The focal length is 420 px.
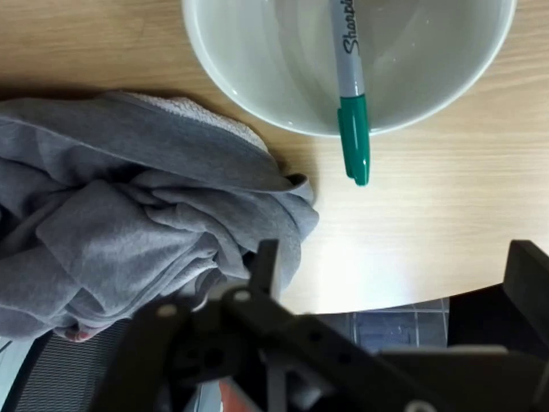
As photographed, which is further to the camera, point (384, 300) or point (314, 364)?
point (384, 300)

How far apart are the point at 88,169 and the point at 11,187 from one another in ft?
0.237

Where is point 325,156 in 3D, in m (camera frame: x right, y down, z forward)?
(0.042, -0.041, 0.341)

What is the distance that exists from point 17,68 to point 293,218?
0.211 metres

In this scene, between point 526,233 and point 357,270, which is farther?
point 357,270

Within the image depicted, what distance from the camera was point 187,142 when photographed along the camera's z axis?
0.291 m

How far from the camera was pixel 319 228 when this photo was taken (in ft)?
1.485

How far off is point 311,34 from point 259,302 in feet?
0.598

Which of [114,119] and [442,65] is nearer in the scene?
[442,65]

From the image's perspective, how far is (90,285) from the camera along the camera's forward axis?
1.091ft

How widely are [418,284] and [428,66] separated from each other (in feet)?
1.483

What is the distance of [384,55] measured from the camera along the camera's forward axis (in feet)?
0.815

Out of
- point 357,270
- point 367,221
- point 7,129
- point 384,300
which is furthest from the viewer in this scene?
point 384,300

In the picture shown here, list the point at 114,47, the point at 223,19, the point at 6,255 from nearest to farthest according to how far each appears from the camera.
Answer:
the point at 223,19, the point at 114,47, the point at 6,255

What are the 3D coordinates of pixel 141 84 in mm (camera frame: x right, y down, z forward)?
(-88, -81, 289)

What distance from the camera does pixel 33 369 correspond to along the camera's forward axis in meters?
1.091

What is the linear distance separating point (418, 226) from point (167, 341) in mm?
383

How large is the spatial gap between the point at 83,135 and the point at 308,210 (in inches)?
6.62

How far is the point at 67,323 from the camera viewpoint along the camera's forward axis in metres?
0.492

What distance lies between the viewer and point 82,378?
1112 mm

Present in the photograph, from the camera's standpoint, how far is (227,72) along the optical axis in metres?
0.193

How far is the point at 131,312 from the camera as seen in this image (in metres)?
0.366

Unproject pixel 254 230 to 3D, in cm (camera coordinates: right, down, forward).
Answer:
(-1.4, 1.8, 30.6)
